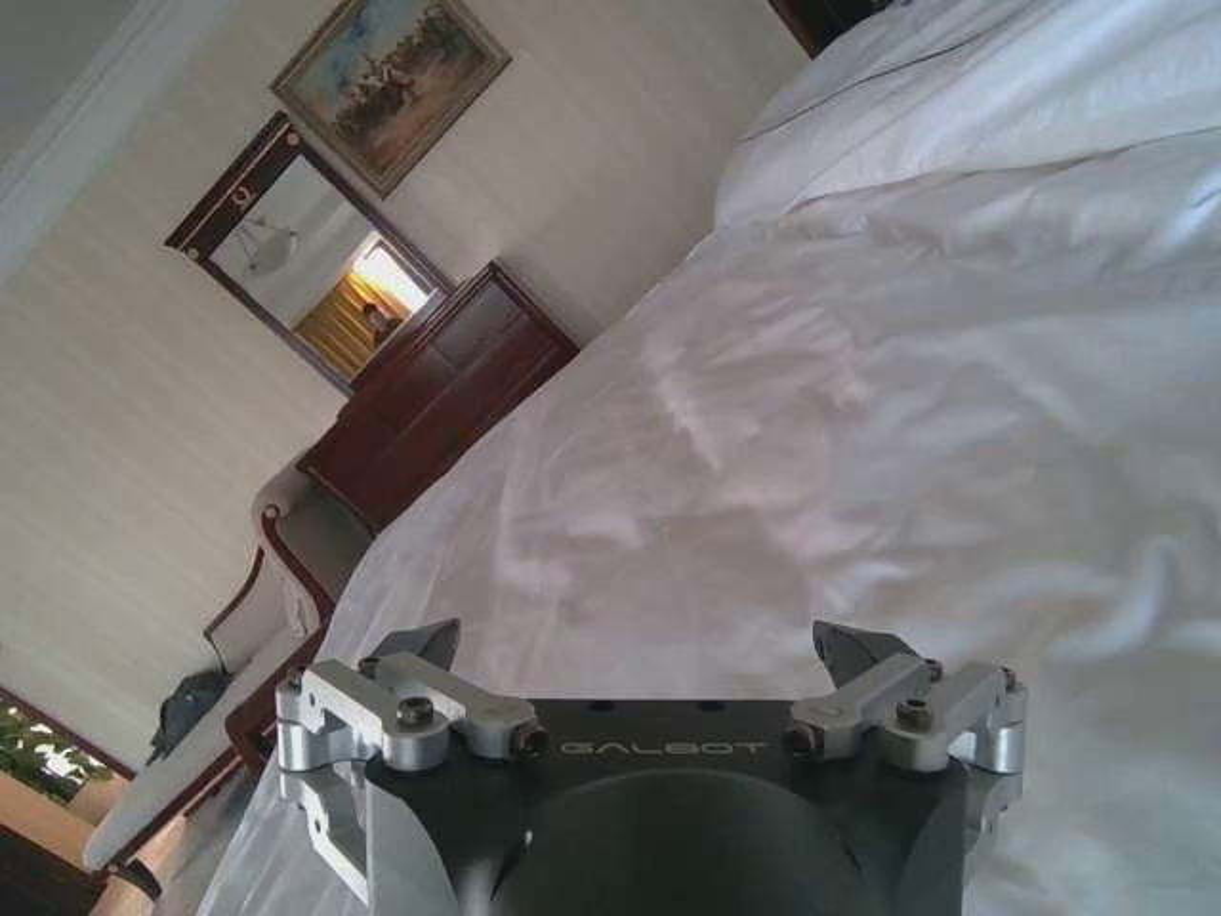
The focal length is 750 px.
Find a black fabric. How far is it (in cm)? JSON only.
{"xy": [197, 695], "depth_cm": 346.2}
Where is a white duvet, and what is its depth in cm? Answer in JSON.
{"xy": [912, 405], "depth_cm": 46.1}
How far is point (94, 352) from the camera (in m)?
3.277
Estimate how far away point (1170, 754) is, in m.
0.228
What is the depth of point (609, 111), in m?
3.174
